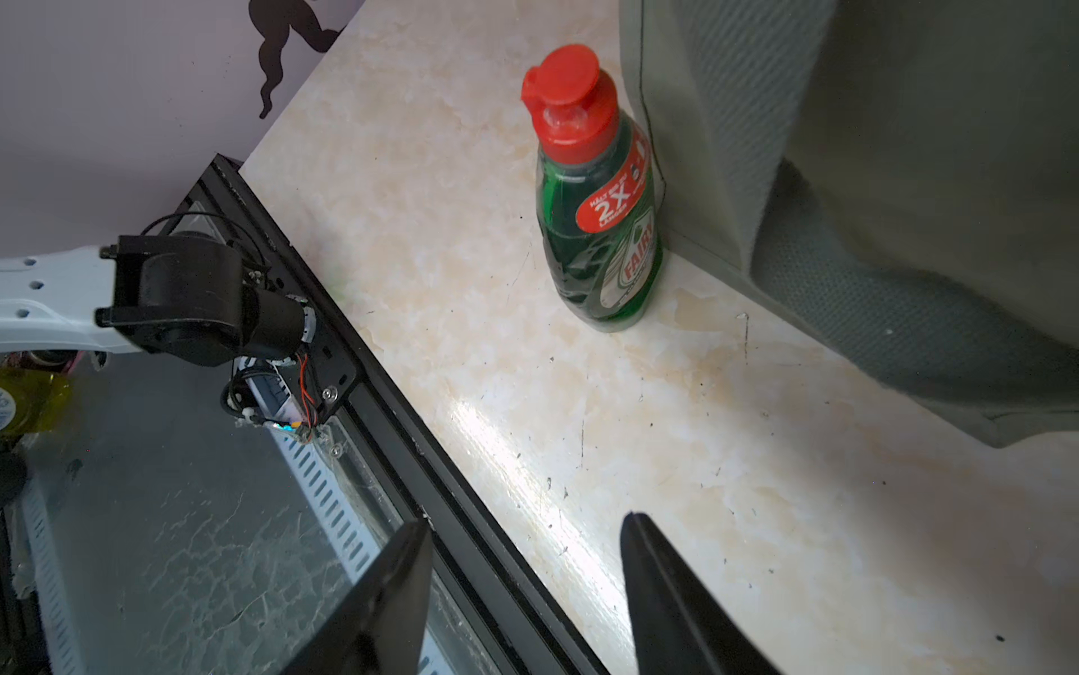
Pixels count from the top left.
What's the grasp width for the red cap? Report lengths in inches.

About 1 inch, judging by the image.

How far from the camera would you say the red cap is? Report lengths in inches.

5 inches from the camera.

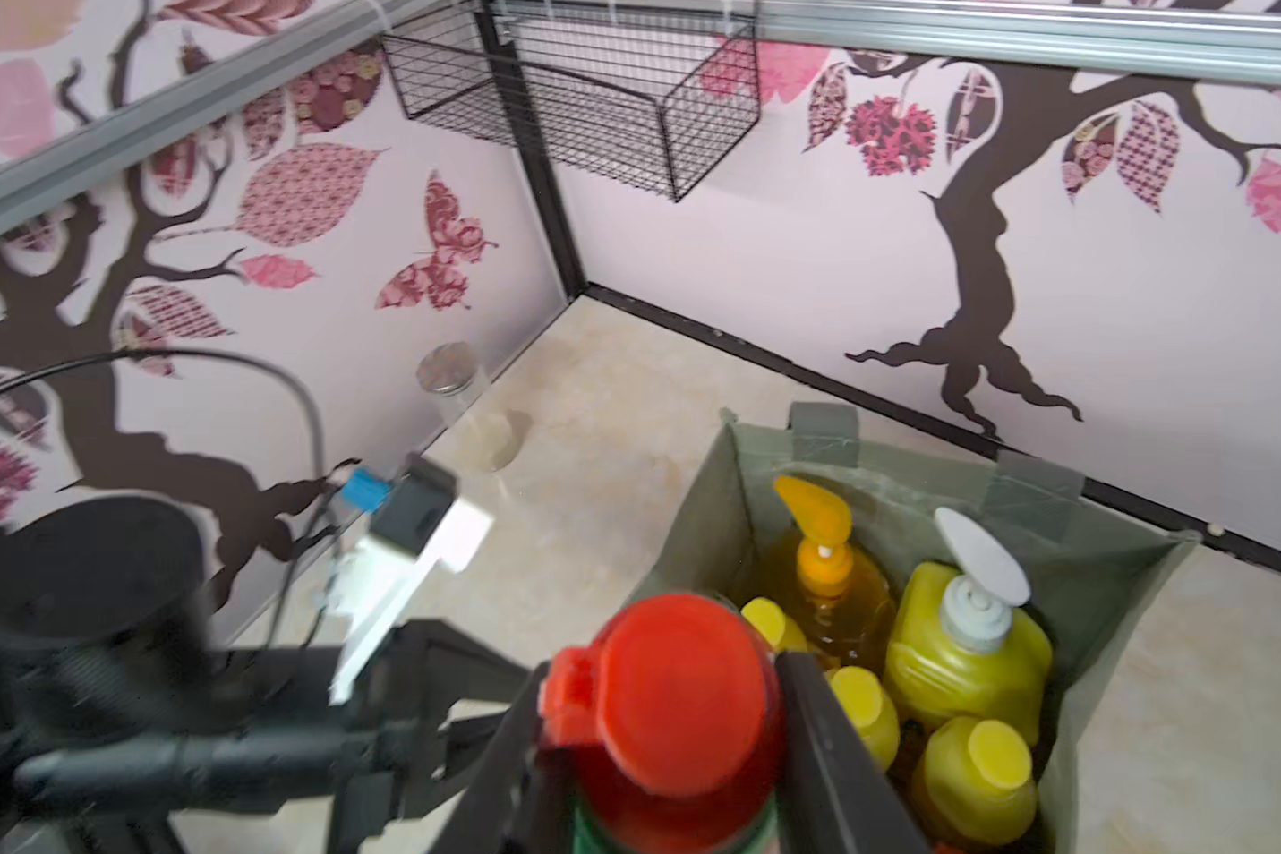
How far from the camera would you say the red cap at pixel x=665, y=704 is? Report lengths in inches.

3 inches from the camera.

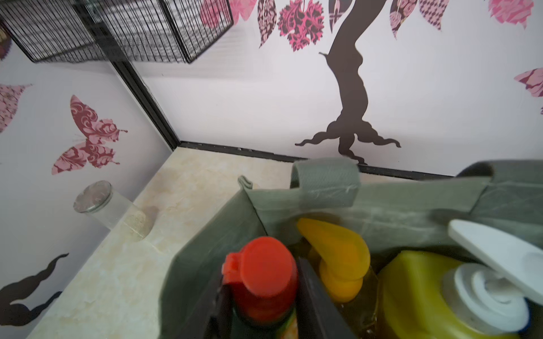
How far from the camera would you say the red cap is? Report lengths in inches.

3 inches from the camera.

